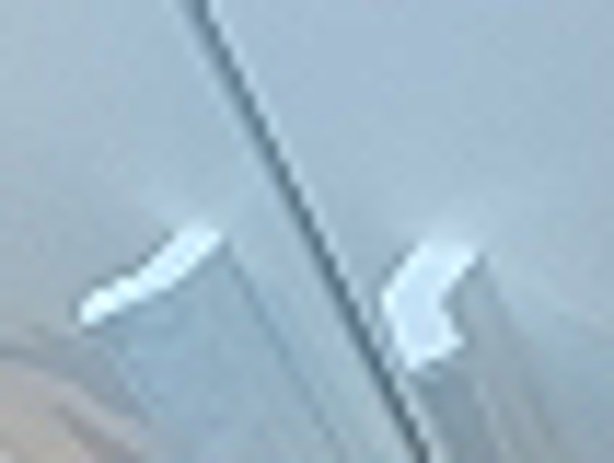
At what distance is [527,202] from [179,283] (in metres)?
0.085

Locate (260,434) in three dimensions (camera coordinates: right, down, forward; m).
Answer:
(-0.011, 0.049, 0.242)

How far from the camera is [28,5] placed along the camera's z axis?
22.4 cm

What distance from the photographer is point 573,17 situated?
14.6 cm

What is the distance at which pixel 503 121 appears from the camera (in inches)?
6.53

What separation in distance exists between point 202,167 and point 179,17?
0.036 m

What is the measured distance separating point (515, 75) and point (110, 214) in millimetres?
129

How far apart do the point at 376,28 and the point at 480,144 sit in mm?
26

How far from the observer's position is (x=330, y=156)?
0.196 metres

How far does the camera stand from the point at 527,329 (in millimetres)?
192

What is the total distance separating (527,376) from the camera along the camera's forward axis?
0.198m

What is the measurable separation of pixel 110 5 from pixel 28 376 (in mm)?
189

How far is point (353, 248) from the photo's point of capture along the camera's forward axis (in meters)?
0.208

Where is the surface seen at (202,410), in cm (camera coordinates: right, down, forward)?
(-2.4, 4.2, 23.5)

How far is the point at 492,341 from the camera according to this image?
0.625ft

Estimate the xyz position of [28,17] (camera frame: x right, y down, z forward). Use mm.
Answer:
(-59, -45, 226)

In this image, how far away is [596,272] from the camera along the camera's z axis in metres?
0.173
